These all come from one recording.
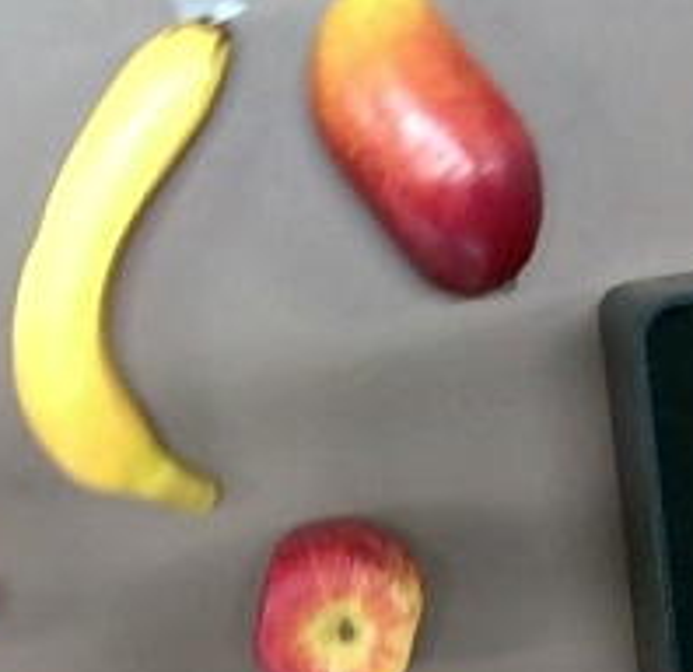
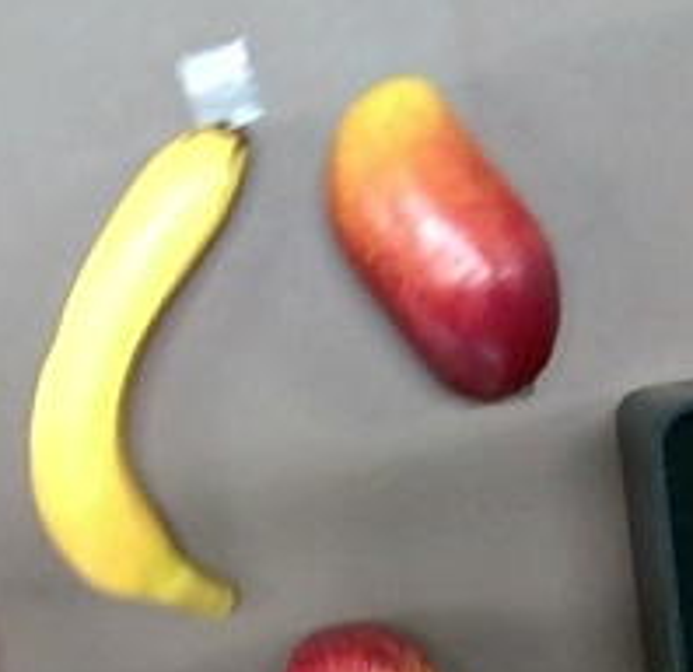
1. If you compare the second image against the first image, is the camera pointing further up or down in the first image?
down
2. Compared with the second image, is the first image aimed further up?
no
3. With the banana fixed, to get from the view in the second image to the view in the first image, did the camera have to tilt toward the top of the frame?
no
